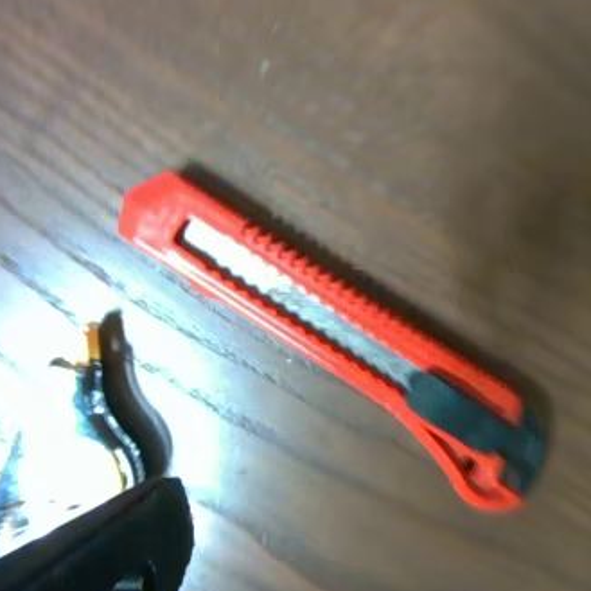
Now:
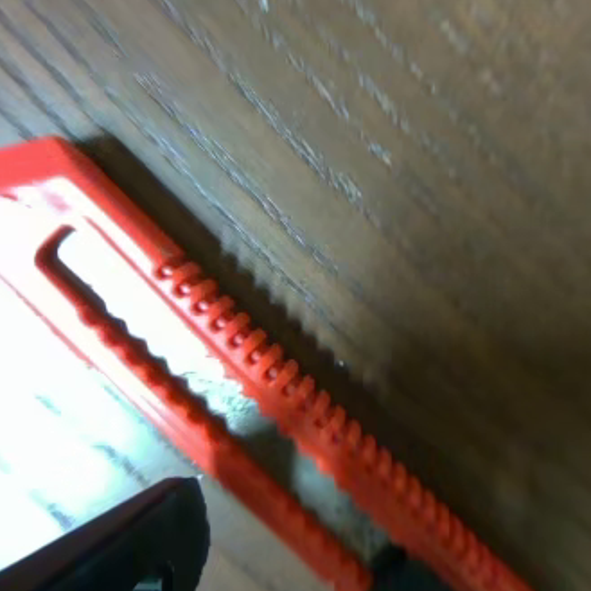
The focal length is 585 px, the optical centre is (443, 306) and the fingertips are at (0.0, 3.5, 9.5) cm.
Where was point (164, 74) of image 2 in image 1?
[216, 121]
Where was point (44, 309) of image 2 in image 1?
[182, 270]
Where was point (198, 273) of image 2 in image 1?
[263, 230]
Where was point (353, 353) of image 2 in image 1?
[363, 259]
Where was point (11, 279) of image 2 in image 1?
[161, 257]
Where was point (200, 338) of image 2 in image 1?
[274, 266]
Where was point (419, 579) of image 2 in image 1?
[434, 383]
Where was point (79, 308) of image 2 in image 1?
[202, 264]
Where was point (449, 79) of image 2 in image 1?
[383, 84]
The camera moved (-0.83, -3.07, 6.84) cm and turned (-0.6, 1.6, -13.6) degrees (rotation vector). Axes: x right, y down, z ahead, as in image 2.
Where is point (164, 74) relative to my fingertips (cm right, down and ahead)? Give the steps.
Match in image 1: (216, 121)
Lens distortion: small
With the camera's turn undone = (216, 121) rotated by (0.6, -1.6, 13.6) degrees = (248, 61)
Shift in x = 248 - 164 = 84 px
Pixels from centre = 248 - 443 = -195 px
Depth = (focal length * move right - pixels from centre * move ahead) / shift = (585 * (-0.83) - (-195) * 6.84) / 84 = (-485.55 - (-1333.8)) / 84 = 848.25 / 84 = 10.1 cm
Right of the camera = (x - centre x) * depth / focal length = (164 - 443) * 10.1 / 585 = -4.8 cm
Down from the camera = (y - centre y) * depth / focal length = (74 - 306) * 10.1 / 585 = -4.0 cm
Offset = (right, down, depth) - fingertips = (-4.8, -4.0, 10.1) - (0.0, 3.5, 9.5) = (-4.8, -7.5, 0.6) cm
Between the fingers? no
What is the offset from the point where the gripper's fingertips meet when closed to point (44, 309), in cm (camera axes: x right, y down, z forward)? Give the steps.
Match in image 1: (182, 270)
Lens distortion: small
With the camera's turn undone = (182, 270) rotated by (0.6, -1.6, 13.6) degrees = (179, 200)
Shift in x = 179 - 44 = 135 px
Pixels from centre = 179 - 443 = -264 px
Depth = (focal length * move right - pixels from centre * move ahead) / shift = (585 * (-0.83) - (-264) * 6.84) / 135 = (-485.55 - (-1805.76)) / 135 = 1320.21 / 135 = 9.8 cm
Right of the camera = (x - centre x) * depth / focal length = (44 - 443) * 9.8 / 585 = -6.7 cm
Down from the camera = (y - centre y) * depth / focal length = (309 - 306) * 9.8 / 585 = 0.1 cm
Offset = (right, down, depth) - fingertips = (-6.7, 0.1, 9.8) - (0.0, 3.5, 9.5) = (-6.7, -3.4, 0.3) cm
Between the fingers? no
